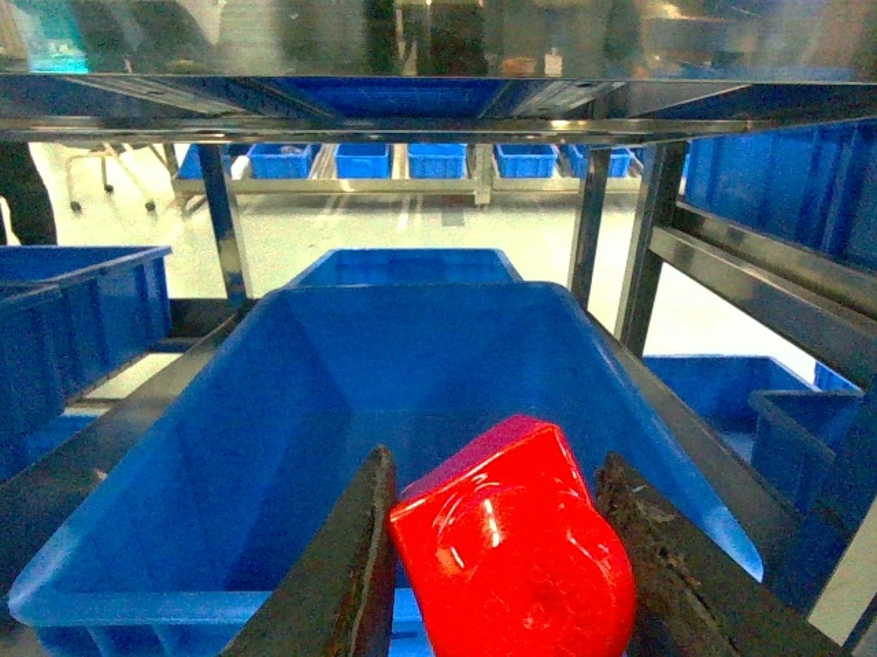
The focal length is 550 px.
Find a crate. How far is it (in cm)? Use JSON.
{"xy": [202, 519], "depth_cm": 38.0}
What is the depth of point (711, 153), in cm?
93.7
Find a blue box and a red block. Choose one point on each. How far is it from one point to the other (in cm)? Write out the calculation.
Blue box: at (346, 266), depth ~ 102.8 cm
Red block: at (518, 571), depth ~ 7.3 cm
Difference across the image ~ 26.2 cm
Depth difference = 102.8 - 7.3 = 95.5 cm
Distance = sqrt(difference across the image**2 + depth difference**2) = sqrt(26.2**2 + 95.5**2) = 99.0 cm
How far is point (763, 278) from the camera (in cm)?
66.1
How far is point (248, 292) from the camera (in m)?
1.066
